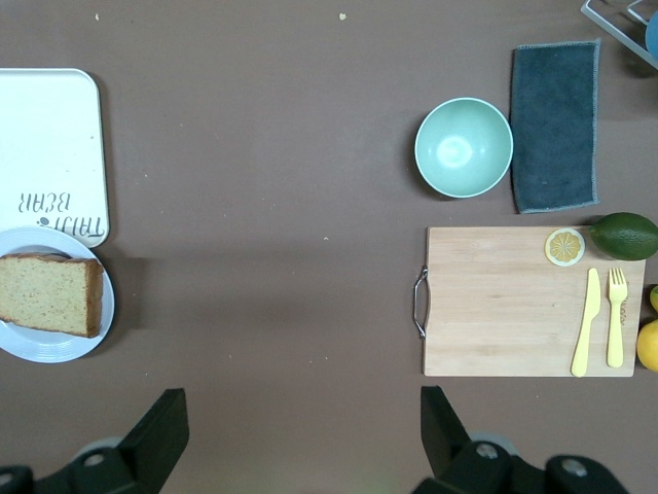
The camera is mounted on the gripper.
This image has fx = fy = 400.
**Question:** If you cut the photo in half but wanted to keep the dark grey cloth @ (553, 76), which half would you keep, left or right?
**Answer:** right

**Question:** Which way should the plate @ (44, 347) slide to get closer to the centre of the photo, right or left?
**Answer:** right

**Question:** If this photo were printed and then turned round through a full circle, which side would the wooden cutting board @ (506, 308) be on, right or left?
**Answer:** right

